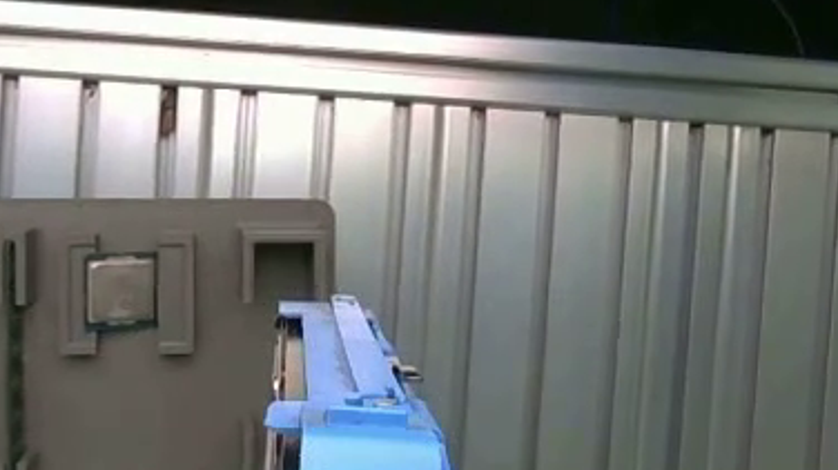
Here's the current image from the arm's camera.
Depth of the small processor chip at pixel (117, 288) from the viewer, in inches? 16.9 inches
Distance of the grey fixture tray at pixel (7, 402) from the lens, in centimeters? 42.4 centimeters
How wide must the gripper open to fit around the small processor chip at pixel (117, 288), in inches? 1.3 inches
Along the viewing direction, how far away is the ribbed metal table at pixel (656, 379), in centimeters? 46.7 centimeters
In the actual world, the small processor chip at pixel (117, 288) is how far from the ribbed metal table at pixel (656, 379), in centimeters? 28.6 centimeters
